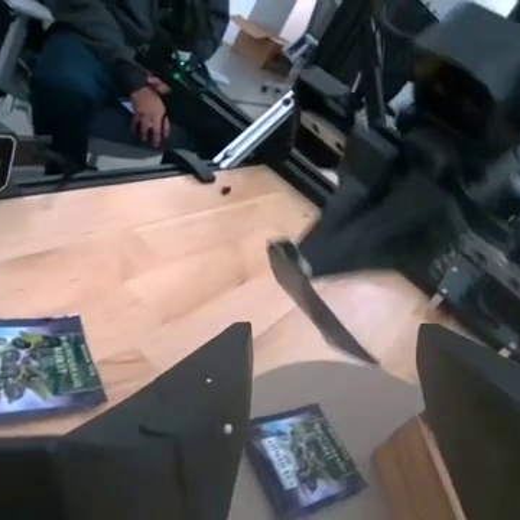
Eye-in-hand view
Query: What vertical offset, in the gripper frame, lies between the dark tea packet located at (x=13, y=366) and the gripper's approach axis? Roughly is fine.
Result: Down by 8 cm
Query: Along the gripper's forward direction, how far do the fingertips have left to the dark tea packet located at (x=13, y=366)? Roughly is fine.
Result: 11 cm
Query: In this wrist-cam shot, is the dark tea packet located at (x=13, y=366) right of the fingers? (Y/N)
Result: N
